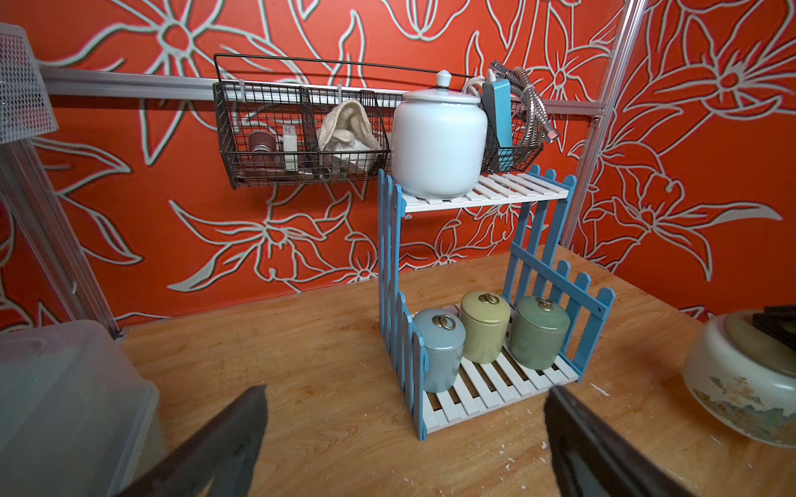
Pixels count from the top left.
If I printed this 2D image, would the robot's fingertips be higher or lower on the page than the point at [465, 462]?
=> Higher
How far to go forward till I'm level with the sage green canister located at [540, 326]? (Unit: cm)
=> Roughly 26.4 cm
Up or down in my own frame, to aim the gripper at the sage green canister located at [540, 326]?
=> Down
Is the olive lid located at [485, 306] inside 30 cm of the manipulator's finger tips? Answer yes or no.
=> No
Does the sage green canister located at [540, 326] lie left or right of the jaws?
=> Right
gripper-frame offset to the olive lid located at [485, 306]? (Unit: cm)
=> Right by 13.2 cm, then down by 20.2 cm, then forward by 29.2 cm
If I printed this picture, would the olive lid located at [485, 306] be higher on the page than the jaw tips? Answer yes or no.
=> Yes
